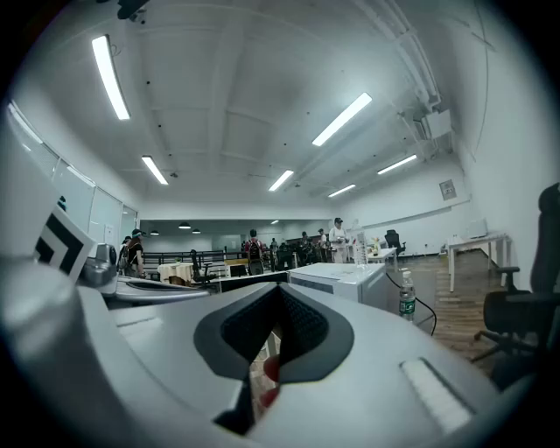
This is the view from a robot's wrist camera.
Could you estimate how far the surface at <310, 100> is from the camera? (Unit: cm) Round it.
218
So which is further, the surface at <241, 213> or the surface at <379, 241>?
surface at <241, 213>
How far apart, point to point, are the surface at <310, 100> and the surface at <214, 103>? (Unit: cm) Round it.
194
Determine whether the surface at <214, 103> is located at a distance greater than 400 cm from the camera. (Y/N)
N
Camera distance of the surface at <174, 131>? (Unit: cm) Round it.
239
what depth is the surface at <301, 98> at
(Unit: cm) Round it.
214
